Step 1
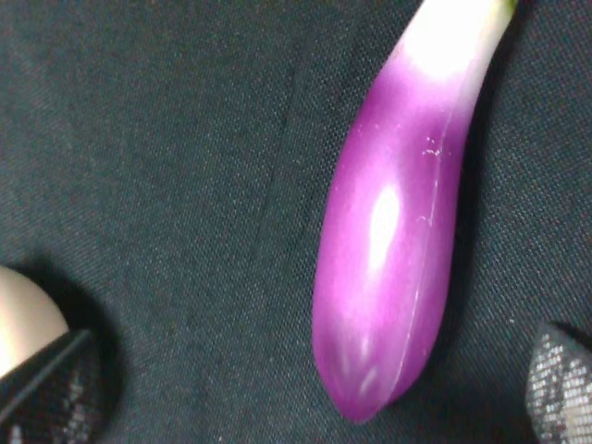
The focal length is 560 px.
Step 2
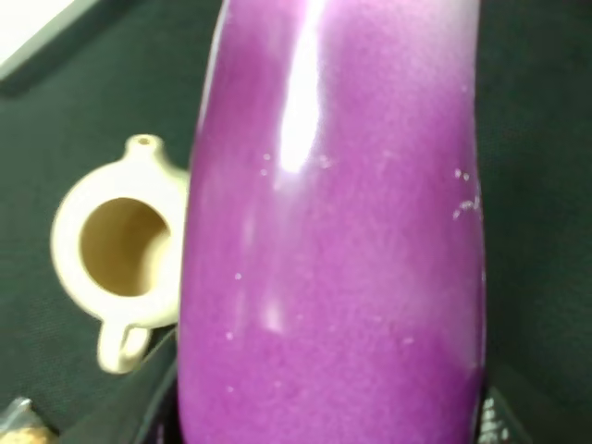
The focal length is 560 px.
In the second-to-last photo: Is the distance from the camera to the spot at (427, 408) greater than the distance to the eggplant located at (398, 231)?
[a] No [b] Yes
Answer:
[b] Yes
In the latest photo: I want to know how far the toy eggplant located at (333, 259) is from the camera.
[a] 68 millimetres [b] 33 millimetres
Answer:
[a] 68 millimetres
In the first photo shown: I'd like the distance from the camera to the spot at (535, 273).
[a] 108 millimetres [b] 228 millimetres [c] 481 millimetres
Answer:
[b] 228 millimetres
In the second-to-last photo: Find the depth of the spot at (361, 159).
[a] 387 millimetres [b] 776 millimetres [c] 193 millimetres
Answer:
[c] 193 millimetres
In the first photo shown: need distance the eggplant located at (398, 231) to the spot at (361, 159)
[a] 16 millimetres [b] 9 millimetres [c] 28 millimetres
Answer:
[c] 28 millimetres
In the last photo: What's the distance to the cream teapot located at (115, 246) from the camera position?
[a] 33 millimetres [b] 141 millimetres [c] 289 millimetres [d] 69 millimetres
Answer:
[c] 289 millimetres
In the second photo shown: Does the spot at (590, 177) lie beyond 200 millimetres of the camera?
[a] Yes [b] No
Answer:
[a] Yes
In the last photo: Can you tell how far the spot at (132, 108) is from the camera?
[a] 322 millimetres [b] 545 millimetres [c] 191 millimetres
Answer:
[a] 322 millimetres
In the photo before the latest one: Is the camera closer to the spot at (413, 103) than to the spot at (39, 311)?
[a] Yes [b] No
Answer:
[a] Yes
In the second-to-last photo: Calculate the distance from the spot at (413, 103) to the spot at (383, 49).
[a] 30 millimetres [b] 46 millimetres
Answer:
[b] 46 millimetres
